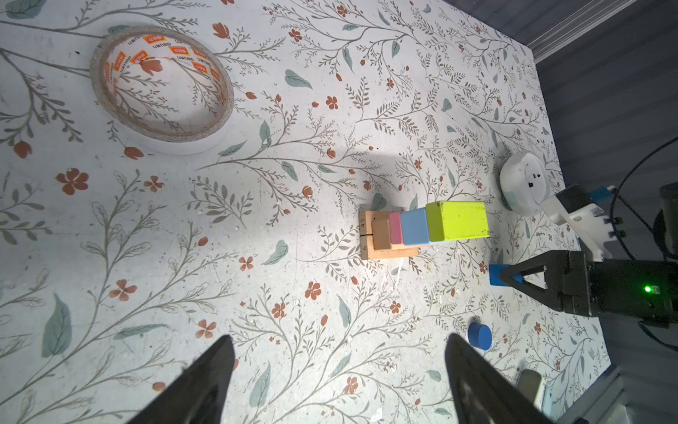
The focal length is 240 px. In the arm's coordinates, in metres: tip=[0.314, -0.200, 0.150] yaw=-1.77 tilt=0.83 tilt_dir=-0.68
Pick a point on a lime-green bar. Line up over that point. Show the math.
Lime-green bar: pixel (457, 219)
Spot straight below the gripper: (267, 309)
Offset right in the picture ≈ 0.126 m
Offset up in the picture ≈ 0.068 m
Picture right, in the arm's axes = (cos(yaw), sin(yaw)) = (cos(-1.77), sin(-1.77)) = (-0.198, -0.980)
Picture up, in the arm's axes = (-sin(yaw), cos(yaw)) = (0.980, -0.198)
Move = offset right × picture right + offset up × picture up = 0.126 × (-0.198, -0.980) + 0.068 × (0.980, -0.198) = (0.042, -0.137) m
Target = tip + move = (0.314, -0.200) + (0.042, -0.137) = (0.356, -0.337) m
Distance to move = √(0.042² + (-0.137)²) = 0.143 m
Lined up to begin with (within 0.02 m)? 0.143 ≥ 0.02, so no
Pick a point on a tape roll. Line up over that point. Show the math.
Tape roll: pixel (161, 81)
Spot straight below the gripper: (267, 309)
Offset right in the picture ≈ -0.102 m
Offset up in the picture ≈ 0.178 m
Picture right, in the arm's axes = (cos(yaw), sin(yaw)) = (cos(-1.77), sin(-1.77)) = (-0.198, -0.980)
Picture up, in the arm's axes = (-sin(yaw), cos(yaw)) = (0.980, -0.198)
Move = offset right × picture right + offset up × picture up = -0.102 × (-0.198, -0.980) + 0.178 × (0.980, -0.198) = (0.195, 0.065) m
Target = tip + move = (0.314, -0.200) + (0.195, 0.065) = (0.509, -0.135) m
Distance to move = √(0.195² + 0.065²) = 0.206 m
Lined up to begin with (within 0.02 m)? 0.206 ≥ 0.02, so no
